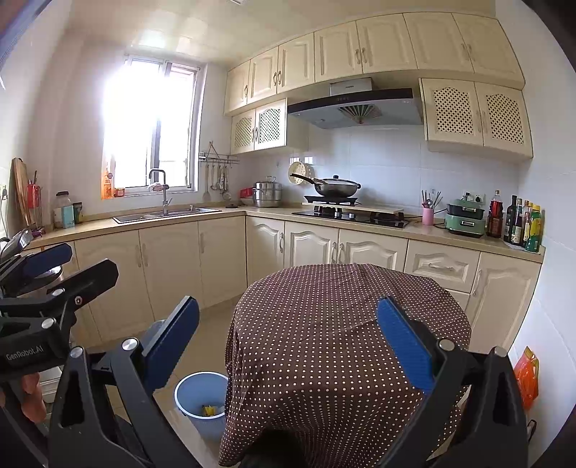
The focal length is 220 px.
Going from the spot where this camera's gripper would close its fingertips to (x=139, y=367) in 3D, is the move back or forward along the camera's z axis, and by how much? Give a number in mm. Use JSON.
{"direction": "back", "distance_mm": 68}

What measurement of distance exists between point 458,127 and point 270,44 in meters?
1.725

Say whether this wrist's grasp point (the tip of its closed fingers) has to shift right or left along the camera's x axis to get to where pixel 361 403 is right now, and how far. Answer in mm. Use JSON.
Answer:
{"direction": "right", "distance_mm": 108}

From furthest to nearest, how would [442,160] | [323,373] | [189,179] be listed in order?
[189,179] → [442,160] → [323,373]

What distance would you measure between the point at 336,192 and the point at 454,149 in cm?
91.2

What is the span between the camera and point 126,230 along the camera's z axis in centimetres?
104.4

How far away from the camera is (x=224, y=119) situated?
6.752 ft

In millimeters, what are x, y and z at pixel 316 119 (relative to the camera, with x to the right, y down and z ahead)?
(240, -920, 1586)

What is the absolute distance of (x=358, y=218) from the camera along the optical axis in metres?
1.345

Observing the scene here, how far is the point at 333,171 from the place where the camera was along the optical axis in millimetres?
1830

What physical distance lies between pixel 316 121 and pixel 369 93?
63.7 cm

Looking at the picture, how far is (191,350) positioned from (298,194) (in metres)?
1.614

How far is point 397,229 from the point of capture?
107.2 centimetres

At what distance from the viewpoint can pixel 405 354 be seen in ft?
0.258

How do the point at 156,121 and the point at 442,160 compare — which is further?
the point at 156,121

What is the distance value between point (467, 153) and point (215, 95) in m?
2.330

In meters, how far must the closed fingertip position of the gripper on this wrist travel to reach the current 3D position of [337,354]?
0.266

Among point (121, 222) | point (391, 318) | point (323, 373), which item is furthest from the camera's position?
point (121, 222)

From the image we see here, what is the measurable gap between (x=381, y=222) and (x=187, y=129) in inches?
77.54

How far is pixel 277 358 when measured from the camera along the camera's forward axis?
317mm

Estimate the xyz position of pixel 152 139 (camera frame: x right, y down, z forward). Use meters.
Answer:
(-1.207, -0.863, 1.605)

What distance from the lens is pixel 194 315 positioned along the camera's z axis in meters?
0.104

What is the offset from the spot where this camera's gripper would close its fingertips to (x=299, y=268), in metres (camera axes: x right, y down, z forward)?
(0.044, 0.074, 0.613)

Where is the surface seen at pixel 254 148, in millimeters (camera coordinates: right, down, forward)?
(-300, -829, 1981)

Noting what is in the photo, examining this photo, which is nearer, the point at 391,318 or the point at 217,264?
the point at 391,318

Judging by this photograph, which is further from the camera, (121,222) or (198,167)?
(198,167)

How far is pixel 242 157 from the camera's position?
7.617 ft
